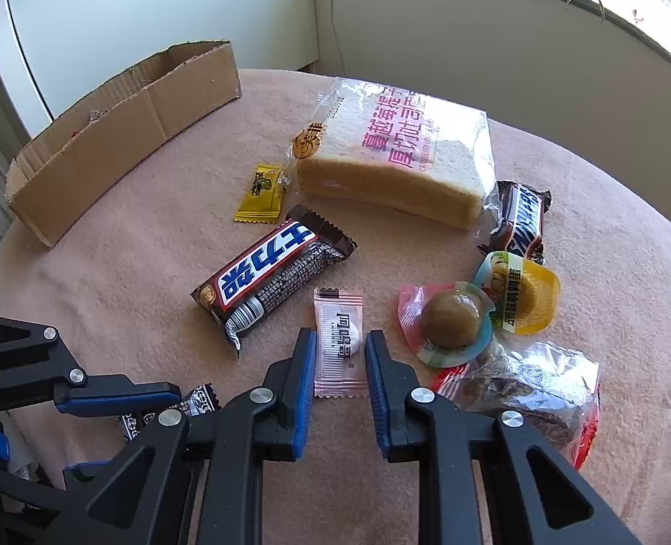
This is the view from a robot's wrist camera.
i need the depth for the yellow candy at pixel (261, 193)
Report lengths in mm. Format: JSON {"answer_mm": 168}
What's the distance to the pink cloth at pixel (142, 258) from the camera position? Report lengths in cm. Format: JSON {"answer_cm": 15.5}
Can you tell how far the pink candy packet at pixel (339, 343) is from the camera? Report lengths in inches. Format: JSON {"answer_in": 4.8}
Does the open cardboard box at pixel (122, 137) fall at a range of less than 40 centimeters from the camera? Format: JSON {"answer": true}
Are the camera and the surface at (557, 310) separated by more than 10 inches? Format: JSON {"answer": false}
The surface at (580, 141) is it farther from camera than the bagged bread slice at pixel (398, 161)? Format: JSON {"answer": true}
